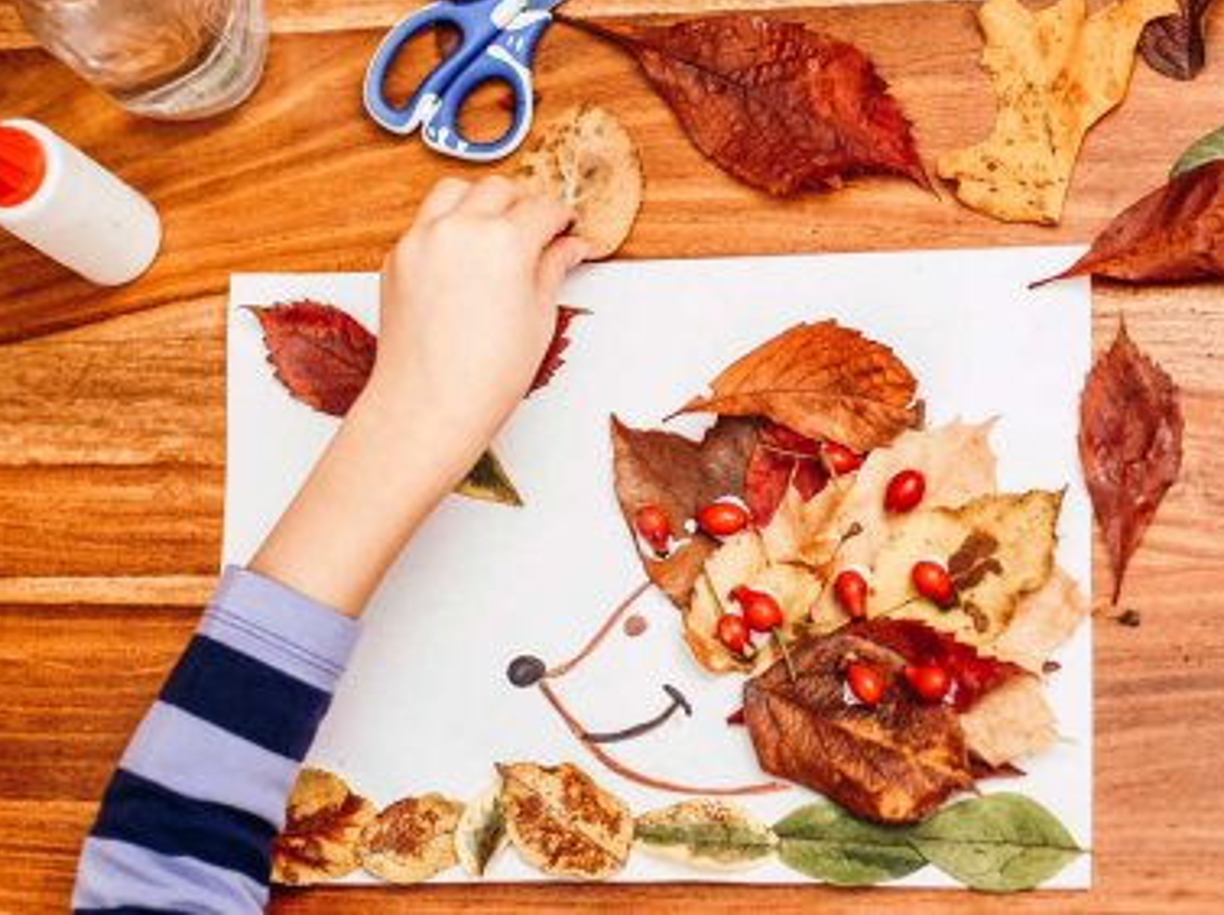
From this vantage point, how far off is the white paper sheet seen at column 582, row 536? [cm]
approx. 92.7 cm
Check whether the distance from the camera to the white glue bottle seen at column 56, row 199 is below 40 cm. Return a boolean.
false
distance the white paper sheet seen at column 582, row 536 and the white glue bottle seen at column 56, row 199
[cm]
approx. 21.3 cm
